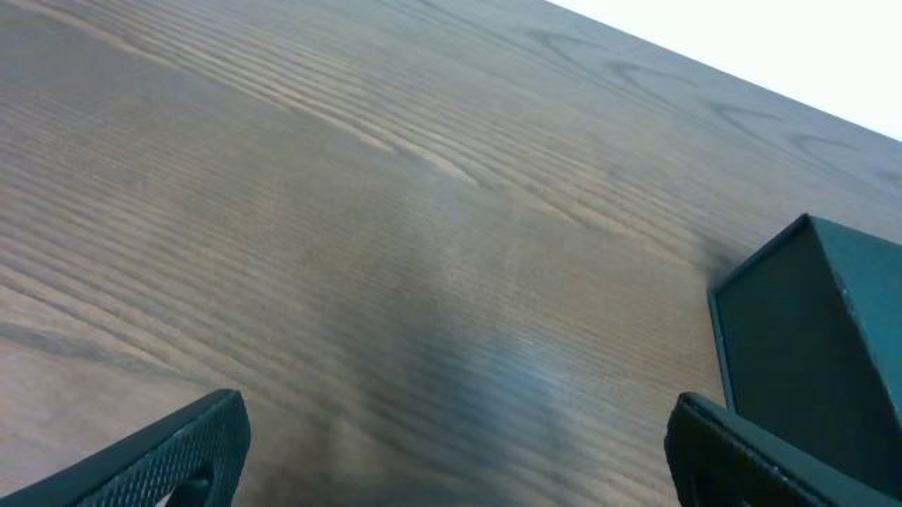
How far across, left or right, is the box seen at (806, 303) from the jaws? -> With respect to the gripper tips, the lateral displacement of the box is 17.6 centimeters to the right.
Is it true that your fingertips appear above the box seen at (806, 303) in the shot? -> No.
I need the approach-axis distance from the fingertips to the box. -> Along the gripper's pointing direction, the box lies ahead of the fingertips by 12.1 centimeters.
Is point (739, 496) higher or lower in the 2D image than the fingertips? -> In the 2D image, point (739, 496) appears lower than the fingertips.
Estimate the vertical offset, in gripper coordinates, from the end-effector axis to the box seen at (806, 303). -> In gripper coordinates, the vertical correction needed to align with the box seen at (806, 303) is 4.9 centimeters down.
